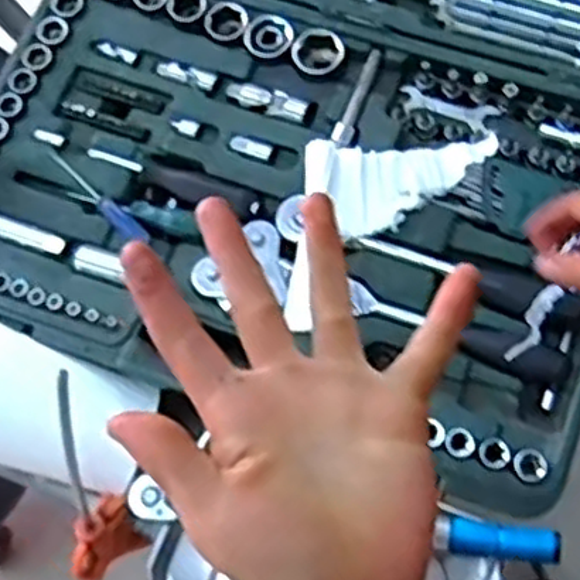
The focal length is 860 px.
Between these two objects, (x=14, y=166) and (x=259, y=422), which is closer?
(x=259, y=422)

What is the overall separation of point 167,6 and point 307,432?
519 millimetres

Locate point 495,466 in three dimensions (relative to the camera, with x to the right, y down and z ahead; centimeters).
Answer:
(14.6, 12.5, 59.8)

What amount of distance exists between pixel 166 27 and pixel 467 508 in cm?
46.7

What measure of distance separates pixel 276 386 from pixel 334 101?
16.39 inches

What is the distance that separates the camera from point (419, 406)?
341 millimetres

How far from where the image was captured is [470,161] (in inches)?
26.59

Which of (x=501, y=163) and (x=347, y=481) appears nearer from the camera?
(x=347, y=481)

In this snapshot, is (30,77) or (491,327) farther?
(30,77)

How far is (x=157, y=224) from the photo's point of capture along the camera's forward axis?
692 mm

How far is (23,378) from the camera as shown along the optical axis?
68.0 cm

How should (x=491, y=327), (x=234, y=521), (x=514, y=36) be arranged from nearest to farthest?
(x=234, y=521) < (x=491, y=327) < (x=514, y=36)

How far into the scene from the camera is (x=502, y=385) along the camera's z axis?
628mm

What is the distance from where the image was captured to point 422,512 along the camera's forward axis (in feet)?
1.11

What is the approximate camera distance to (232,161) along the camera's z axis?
0.71m

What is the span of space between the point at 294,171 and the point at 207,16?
0.17 m

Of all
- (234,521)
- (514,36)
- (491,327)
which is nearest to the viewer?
(234,521)

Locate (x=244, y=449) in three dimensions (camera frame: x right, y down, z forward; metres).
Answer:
(-0.017, 0.061, 0.334)

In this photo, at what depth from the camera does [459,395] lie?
2.043 ft

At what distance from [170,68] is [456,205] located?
0.27m

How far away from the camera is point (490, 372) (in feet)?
2.06

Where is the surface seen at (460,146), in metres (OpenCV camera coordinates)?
(0.137, -0.115, 0.681)

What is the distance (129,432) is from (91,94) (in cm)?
47.9
